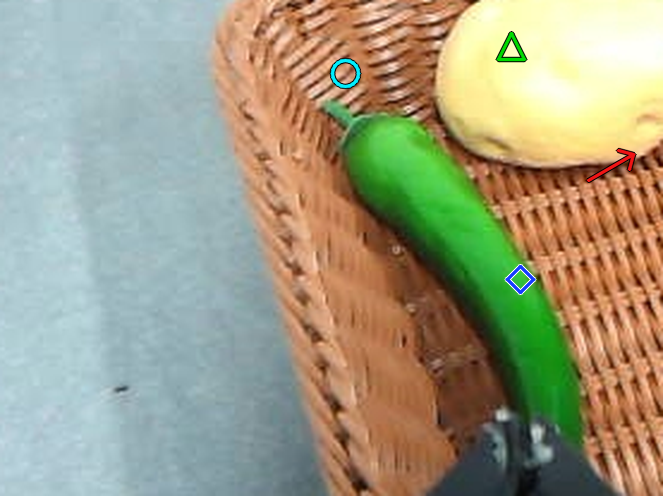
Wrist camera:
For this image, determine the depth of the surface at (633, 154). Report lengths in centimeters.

33.9

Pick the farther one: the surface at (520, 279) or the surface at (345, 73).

surface at (345, 73)

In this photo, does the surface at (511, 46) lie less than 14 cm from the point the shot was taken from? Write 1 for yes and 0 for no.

0

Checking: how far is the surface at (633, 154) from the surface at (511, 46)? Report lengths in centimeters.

5.3

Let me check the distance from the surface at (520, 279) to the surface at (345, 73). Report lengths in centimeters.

11.0

